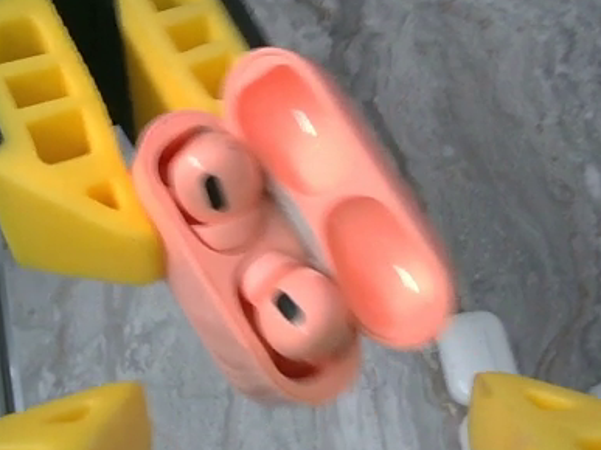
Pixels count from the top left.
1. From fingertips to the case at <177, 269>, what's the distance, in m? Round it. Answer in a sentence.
Distance from the claw tips to the case at <177, 269> is estimated at 0.04 meters.
